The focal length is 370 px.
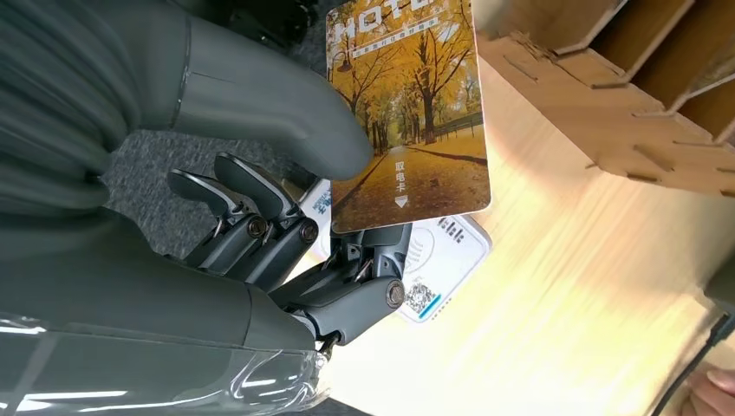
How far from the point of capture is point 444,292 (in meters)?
0.242

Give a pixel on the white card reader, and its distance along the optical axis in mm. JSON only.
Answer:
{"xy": [438, 260], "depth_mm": 238}

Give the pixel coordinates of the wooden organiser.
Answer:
(607, 87)

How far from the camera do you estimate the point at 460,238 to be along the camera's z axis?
238 mm

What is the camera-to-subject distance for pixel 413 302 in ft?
0.790
